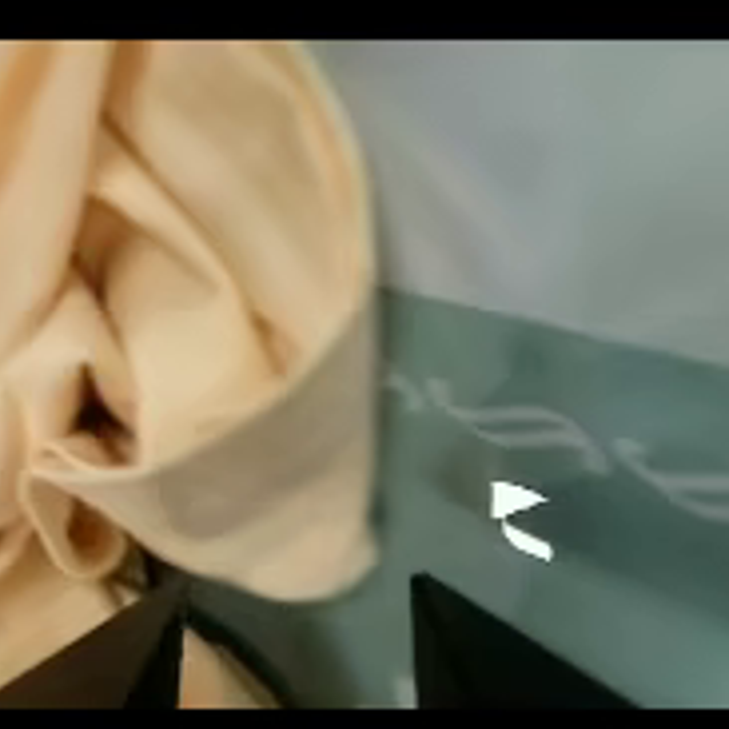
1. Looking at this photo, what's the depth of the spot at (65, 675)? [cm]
13.4
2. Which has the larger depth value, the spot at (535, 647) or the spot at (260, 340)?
spot at (260, 340)
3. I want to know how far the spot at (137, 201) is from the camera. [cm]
19.5
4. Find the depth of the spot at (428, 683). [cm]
17.9
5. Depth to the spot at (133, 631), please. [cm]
15.4
